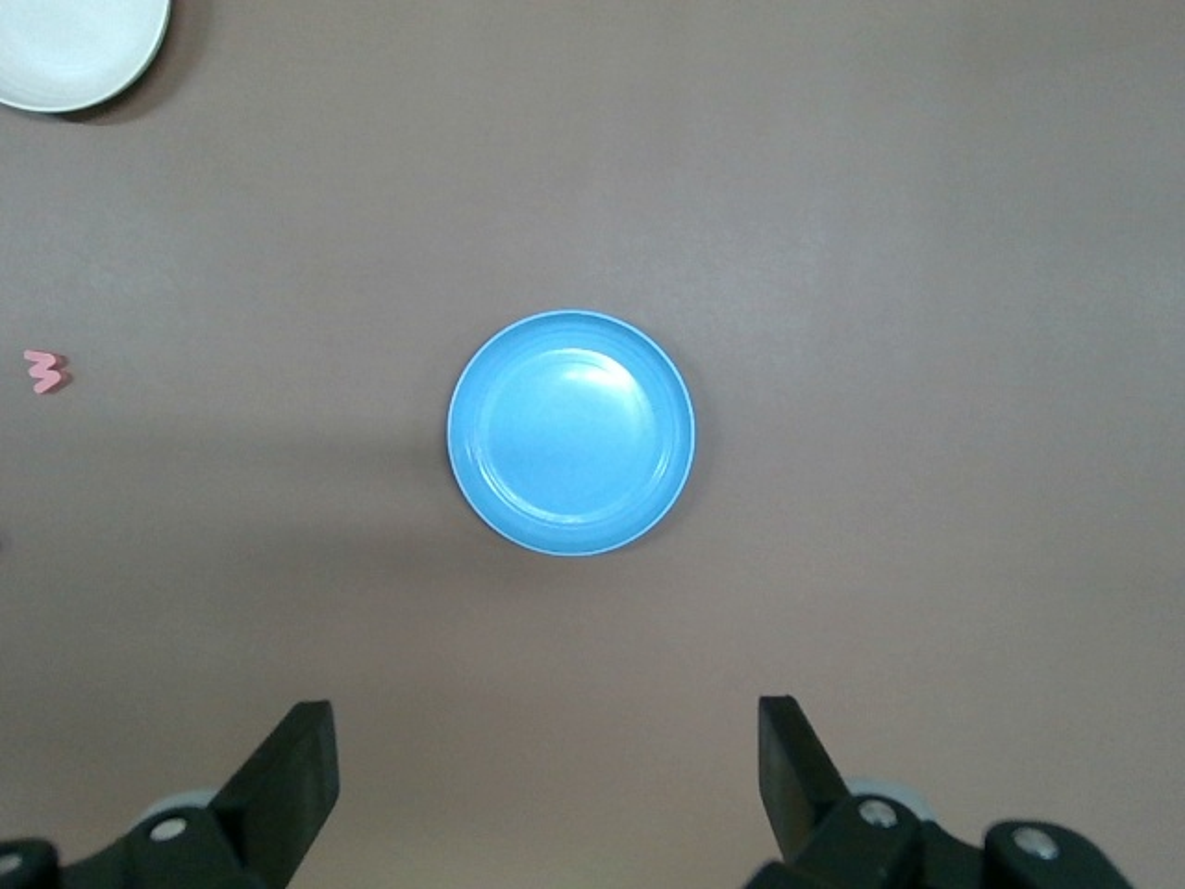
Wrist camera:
Q1. Determine the physical width of the blue plate seen at 569,432. Use centimetres. Reply in plain English.
A1. Edge to edge, the blue plate seen at 569,432 spans 20 centimetres.

Q2. What distance separates the blue plate seen at 569,432 from the camera (centimetres)? Reply in plain English.
A2. Relative to the camera, the blue plate seen at 569,432 sits at a depth of 59 centimetres.

